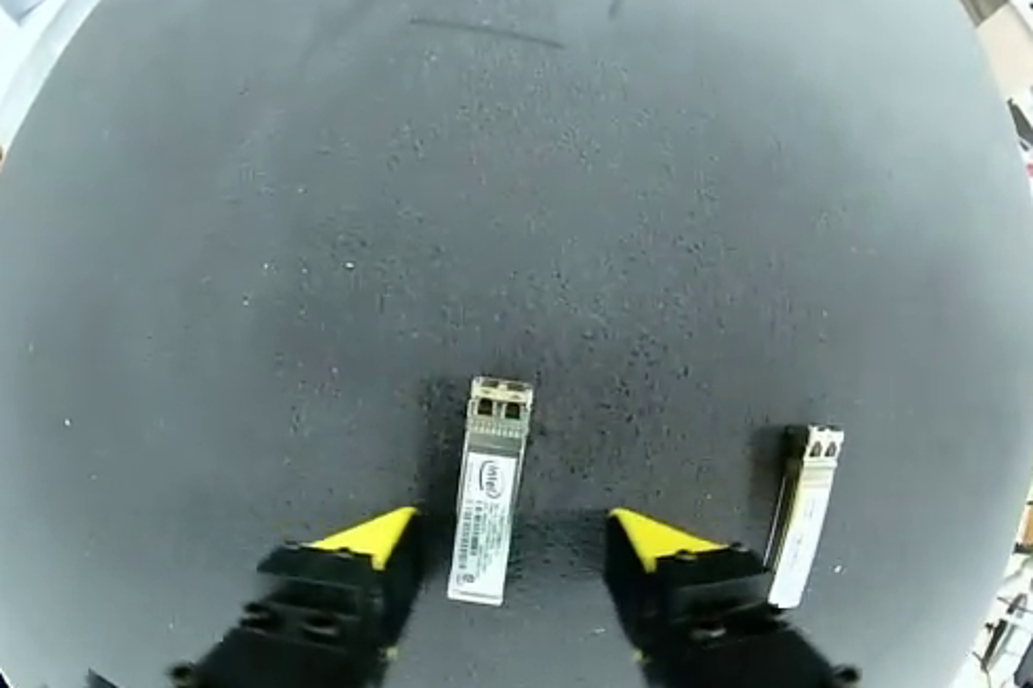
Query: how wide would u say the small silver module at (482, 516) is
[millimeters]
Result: roughly 13 mm
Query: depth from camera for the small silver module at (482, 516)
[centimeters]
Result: About 10 cm.
